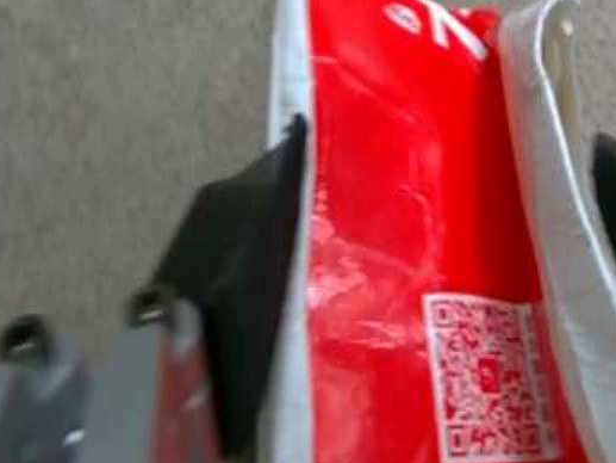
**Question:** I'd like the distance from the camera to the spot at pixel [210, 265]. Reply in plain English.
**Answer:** Its depth is about 3.5 in.

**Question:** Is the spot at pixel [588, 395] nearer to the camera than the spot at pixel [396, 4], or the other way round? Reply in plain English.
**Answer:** The spot at pixel [588, 395] is in front.

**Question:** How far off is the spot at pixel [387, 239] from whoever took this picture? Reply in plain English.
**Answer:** The depth is 4.9 in.

